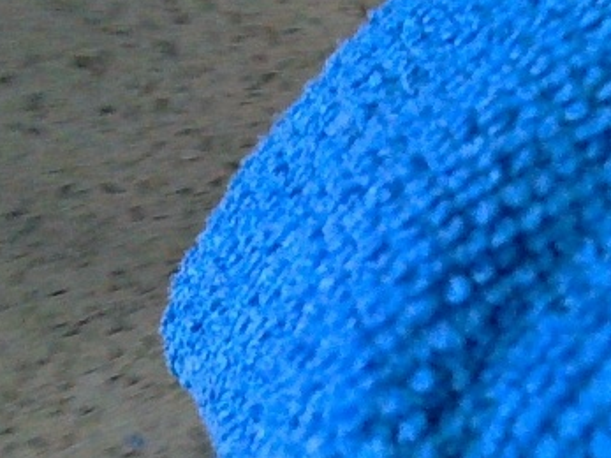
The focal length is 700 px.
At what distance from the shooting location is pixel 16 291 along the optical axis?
0.131 m

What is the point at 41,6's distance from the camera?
0.134m

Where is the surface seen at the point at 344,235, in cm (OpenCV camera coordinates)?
(0.4, 0.1, 6.8)

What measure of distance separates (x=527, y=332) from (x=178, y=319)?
43 millimetres

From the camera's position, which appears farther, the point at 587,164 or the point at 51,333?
the point at 51,333

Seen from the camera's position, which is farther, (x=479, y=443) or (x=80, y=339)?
(x=80, y=339)

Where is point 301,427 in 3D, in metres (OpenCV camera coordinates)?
(0.000, 0.018, 0.063)

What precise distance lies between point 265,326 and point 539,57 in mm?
38

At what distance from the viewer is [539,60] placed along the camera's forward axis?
67 mm

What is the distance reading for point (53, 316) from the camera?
13.0 centimetres

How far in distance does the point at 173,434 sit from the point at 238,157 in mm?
52

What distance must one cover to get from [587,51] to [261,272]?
3.9 centimetres

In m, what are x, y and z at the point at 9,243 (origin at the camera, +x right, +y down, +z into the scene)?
(-0.052, 0.003, 0.132)

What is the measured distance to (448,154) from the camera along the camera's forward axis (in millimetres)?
66

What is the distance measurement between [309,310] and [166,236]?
6.8cm

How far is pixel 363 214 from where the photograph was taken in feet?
0.223

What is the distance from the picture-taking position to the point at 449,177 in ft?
0.213

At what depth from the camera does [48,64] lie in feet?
0.438

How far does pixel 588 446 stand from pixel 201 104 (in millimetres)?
98

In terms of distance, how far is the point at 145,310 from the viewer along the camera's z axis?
130mm

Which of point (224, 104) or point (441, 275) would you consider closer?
point (441, 275)
